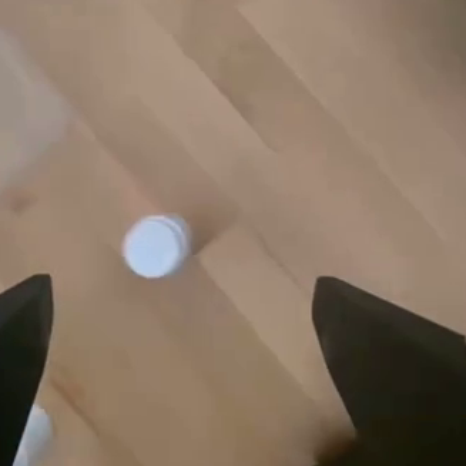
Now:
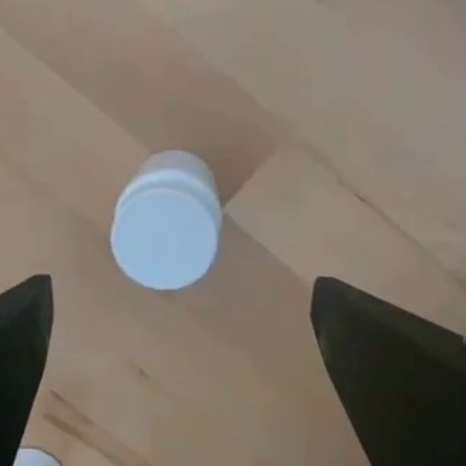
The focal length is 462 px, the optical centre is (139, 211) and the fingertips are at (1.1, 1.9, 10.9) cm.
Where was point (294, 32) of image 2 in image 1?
[248, 154]
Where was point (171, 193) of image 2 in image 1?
[161, 225]
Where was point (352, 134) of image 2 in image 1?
[278, 221]
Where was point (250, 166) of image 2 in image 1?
[215, 230]
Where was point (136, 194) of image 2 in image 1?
[139, 219]
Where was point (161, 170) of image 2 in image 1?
[158, 216]
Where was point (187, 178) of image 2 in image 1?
[172, 224]
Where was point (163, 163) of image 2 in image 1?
[160, 214]
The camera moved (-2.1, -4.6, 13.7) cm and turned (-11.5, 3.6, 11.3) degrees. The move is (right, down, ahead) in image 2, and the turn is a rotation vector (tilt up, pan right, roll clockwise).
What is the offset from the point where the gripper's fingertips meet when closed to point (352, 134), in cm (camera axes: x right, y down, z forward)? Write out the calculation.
In image 1: (278, 221)
Lens distortion: small
Corrected for the turn = (278, 221) rotated by (11.5, -3.6, -11.3) degrees = (240, 104)
Shift in x = 240 − 352 = -112 px
Pixels from centre = 240 − 139 = 101 px
Depth = (focal length × move right − pixels from centre × move ahead) ÷ shift = (462 × (-2.1) − 101 × 13.7) ÷ (-112) = (-970.2 − 1383.7) ÷ (-112) = -2353.9 ÷ (-112) = 21.0 cm
Right of the camera = (x − centre x) × depth ÷ focal length = (352 − 139) × 21.0 ÷ 462 = 9.7 cm
Down from the camera = (y − centre y) × depth ÷ focal length = (134 − 211) × 21.0 ÷ 462 = -3.5 cm
Offset = (right, down, depth) − fingertips = (9.7, -3.5, 21.0) − (1.1, 1.9, 10.9) = (8.6, -5.4, 10.1) cm
Would the fingertips close on that exact spot? no
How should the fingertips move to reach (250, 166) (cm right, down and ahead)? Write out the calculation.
In image 1: (215, 230)
Lens distortion: small
Corrected for the turn = (215, 230) rotated by (11.5, -3.6, -11.3) degrees = (180, 125)
Shift in x = 180 − 250 = -70 px
Pixels from centre = 180 − 139 = 41 px
Depth = (focal length × move right − pixels from centre × move ahead) ÷ shift = (462 × (-2.1) − 41 × 13.7) ÷ (-70) = (-970.2 − 561.7) ÷ (-70) = -1531.9 ÷ (-70) = 21.9 cm
Right of the camera = (x − centre x) × depth ÷ focal length = (250 − 139) × 21.9 ÷ 462 = 5.3 cm
Down from the camera = (y − centre y) × depth ÷ focal length = (166 − 211) × 21.9 ÷ 462 = -2.1 cm
Offset = (right, down, depth) − fingertips = (5.3, -2.1, 21.9) − (1.1, 1.9, 10.9) = (4.2, -4.0, 11.0) cm
Would the fingertips close on that exact spot? no
